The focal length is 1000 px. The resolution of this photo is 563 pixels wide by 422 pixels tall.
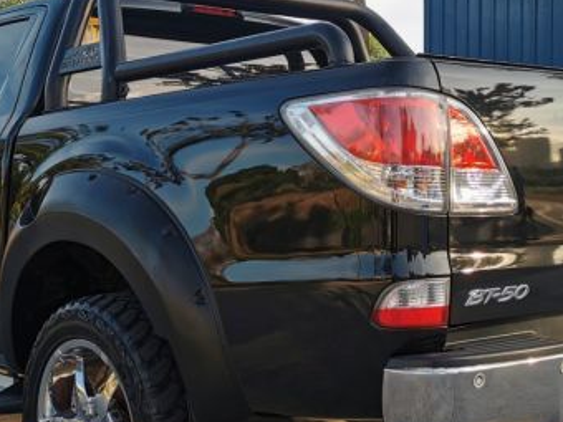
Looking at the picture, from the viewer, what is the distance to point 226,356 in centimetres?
259

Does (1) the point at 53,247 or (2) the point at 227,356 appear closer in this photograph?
(2) the point at 227,356

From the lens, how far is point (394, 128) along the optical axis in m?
2.36

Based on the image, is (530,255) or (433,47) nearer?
(530,255)

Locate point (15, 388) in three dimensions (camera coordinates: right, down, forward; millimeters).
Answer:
(-922, 615, 3405)

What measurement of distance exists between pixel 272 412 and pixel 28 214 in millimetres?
1166

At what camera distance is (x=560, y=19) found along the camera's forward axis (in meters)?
13.9

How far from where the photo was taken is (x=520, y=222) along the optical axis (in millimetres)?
2557

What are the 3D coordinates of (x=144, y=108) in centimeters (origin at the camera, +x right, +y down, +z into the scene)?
(-40, -30, 290)

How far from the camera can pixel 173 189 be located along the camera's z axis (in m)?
2.71

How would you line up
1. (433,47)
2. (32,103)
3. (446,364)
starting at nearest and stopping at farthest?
1. (446,364)
2. (32,103)
3. (433,47)

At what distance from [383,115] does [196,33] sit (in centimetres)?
199

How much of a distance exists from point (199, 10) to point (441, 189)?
2073 millimetres

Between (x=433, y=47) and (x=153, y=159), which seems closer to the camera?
(x=153, y=159)

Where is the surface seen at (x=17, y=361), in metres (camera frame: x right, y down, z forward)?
(-0.94, 0.53, 3.48)

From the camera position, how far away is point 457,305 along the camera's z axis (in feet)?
7.90

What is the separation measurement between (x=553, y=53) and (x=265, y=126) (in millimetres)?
12201

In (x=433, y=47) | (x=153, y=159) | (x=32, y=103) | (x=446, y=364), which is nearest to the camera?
(x=446, y=364)

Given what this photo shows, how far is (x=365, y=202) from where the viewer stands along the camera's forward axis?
2.36 m

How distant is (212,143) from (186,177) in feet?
0.42

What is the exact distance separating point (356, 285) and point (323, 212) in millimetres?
191

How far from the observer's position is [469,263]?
2.43 meters

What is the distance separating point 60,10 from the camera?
3664 millimetres
